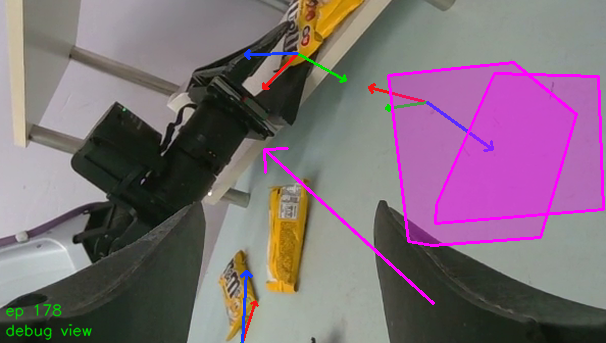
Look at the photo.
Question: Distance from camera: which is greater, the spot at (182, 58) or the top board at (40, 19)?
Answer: the spot at (182, 58)

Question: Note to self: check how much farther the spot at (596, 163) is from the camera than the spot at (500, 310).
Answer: approximately 15.1 cm

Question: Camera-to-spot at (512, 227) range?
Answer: approximately 24.9 cm

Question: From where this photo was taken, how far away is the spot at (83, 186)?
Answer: approximately 79.0 cm

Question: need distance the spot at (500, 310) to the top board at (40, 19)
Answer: approximately 53.8 cm

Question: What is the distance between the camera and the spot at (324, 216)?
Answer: approximately 46.1 cm

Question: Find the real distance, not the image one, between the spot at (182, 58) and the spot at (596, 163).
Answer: approximately 75.6 cm

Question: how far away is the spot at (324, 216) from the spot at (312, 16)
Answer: approximately 20.2 cm

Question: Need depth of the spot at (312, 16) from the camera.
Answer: approximately 42.9 cm

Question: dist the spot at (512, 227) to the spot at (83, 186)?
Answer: approximately 74.9 cm

